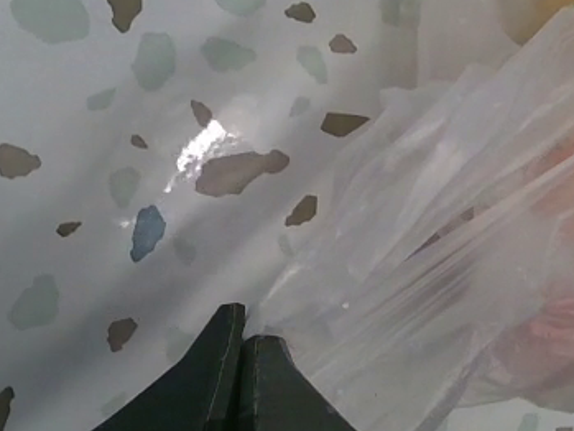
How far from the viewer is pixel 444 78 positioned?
8.62 inches

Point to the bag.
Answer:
(484, 259)

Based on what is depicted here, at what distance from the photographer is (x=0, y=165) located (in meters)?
0.157

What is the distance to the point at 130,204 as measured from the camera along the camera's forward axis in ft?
0.576

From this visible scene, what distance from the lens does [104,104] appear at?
6.59 inches

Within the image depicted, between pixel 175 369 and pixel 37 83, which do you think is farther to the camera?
pixel 37 83

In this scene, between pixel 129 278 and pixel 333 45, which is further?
pixel 333 45

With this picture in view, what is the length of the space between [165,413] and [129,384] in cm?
10.5

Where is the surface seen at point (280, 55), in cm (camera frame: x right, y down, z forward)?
(-0.2, -4.8, 19.1)

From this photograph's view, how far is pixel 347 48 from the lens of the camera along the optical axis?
0.203 m

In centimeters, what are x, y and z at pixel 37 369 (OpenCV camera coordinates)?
(-6.7, 4.1, 17.0)

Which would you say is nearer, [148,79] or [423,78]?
[148,79]

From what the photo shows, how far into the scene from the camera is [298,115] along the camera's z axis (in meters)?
0.198

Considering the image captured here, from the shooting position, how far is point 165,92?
0.574 feet

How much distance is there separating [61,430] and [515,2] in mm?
201

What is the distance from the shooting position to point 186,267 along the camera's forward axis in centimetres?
18.7

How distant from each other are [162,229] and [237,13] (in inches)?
2.55
